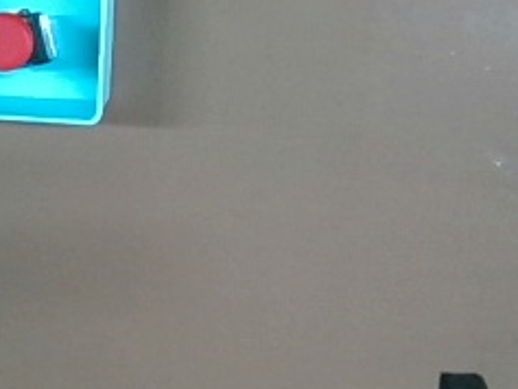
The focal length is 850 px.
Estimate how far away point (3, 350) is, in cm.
64.2
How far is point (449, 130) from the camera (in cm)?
63.0
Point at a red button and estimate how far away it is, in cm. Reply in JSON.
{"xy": [5, 40], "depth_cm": 54.9}
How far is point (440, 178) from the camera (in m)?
0.633
